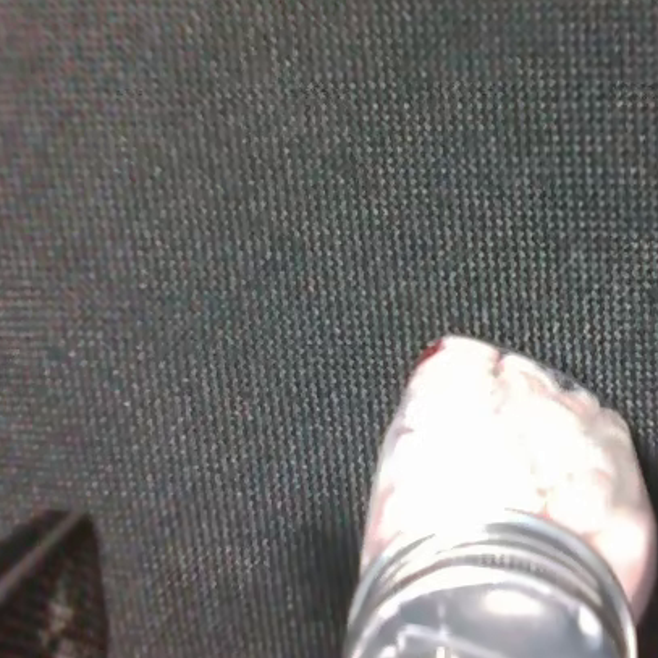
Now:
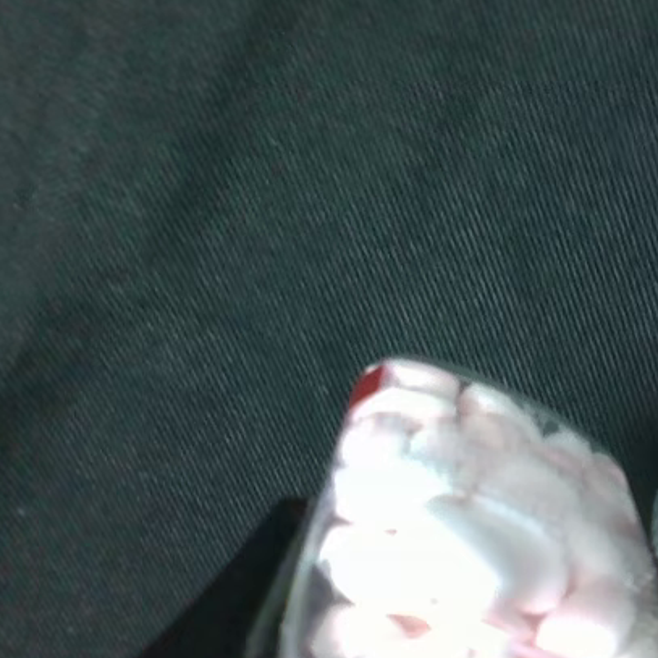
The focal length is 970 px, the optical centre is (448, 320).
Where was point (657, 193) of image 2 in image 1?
out of view
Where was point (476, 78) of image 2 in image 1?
out of view
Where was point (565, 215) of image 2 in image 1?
out of view
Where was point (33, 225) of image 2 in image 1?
out of view
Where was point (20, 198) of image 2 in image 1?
out of view
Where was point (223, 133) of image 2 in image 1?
out of view
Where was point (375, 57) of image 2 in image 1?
out of view
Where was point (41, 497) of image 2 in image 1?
out of view
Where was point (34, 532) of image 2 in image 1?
out of view
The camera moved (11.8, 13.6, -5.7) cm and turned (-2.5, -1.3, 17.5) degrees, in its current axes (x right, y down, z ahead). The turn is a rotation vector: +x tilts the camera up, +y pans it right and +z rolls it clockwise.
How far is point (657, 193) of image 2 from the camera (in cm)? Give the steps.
Same point in image 1: out of view, so can't triangulate
Estimated depth ≈ 26.7 cm
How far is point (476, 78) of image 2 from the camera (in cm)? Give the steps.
Same point in image 1: out of view, so can't triangulate
Estimated depth ≈ 25.8 cm
